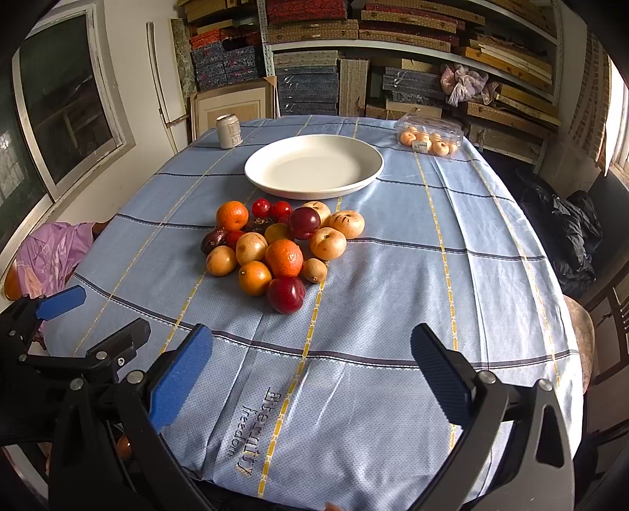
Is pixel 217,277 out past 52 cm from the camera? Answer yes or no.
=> No.
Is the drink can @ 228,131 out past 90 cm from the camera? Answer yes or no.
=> No.
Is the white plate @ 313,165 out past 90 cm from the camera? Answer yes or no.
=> No.
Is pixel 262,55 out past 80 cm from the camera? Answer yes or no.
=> Yes.
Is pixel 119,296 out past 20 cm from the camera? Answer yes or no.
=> Yes.
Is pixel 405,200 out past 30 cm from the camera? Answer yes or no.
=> Yes.
